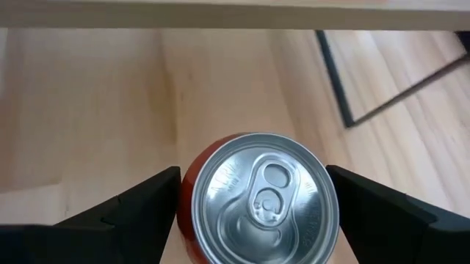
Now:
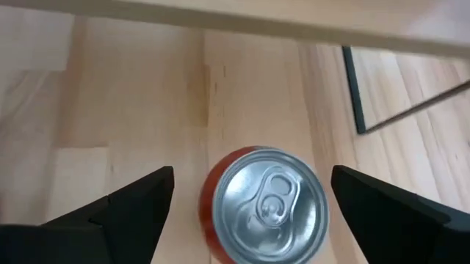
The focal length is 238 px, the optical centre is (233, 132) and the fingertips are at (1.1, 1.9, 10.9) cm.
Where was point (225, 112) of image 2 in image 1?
[195, 124]
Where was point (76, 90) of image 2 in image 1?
[17, 122]
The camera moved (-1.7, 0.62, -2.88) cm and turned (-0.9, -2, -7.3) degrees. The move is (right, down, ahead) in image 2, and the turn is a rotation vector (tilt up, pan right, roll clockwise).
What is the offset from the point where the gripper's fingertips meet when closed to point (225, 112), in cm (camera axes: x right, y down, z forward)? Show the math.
Match in image 1: (195, 124)
Lens distortion: small
Corrected for the turn = (195, 124) rotated by (0.9, 2, 7.3) degrees = (205, 116)
Parallax in x = 205 - 225 = -20 px
Pixels from centre = 205 - 233 = -28 px
Depth = (focal length * move right - pixels from centre * move ahead) / parallax = (238 * (-1.7) - (-28) * (-2.88)) / (-20) = (-404.6 - 80.64) / (-20) = -485.24 / (-20) = 24.3 cm
Right of the camera = (x - centre x) * depth / focal length = (225 - 233) * 24.3 / 238 = -0.8 cm
Down from the camera = (y - centre y) * depth / focal length = (112 - 132) * 24.3 / 238 = -2.0 cm
From the fingertips = (right, down, depth) - fingertips = (-0.8, -2.0, 24.3) - (1.1, 1.9, 10.9) = (-1.9, -3.9, 13.4) cm
Between the fingers? no
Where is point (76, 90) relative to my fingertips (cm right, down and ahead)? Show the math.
Match in image 1: (17, 122)
Lens distortion: small
Corrected for the turn = (17, 122) rotated by (0.9, 2, 7.3) degrees = (34, 93)
Parallax in x = 34 - 76 = -42 px
Pixels from centre = 34 - 233 = -199 px
Depth = (focal length * move right - pixels from centre * move ahead) / parallax = (238 * (-1.7) - (-199) * (-2.88)) / (-42) = (-404.6 - 573.12) / (-42) = -977.72 / (-42) = 23.3 cm
Right of the camera ~ -15.6 cm
Down from the camera ~ -4.2 cm
From the fingertips = (right, down, depth) - fingertips = (-15.6, -4.2, 23.3) - (1.1, 1.9, 10.9) = (-16.7, -6.1, 12.4) cm
Between the fingers? no
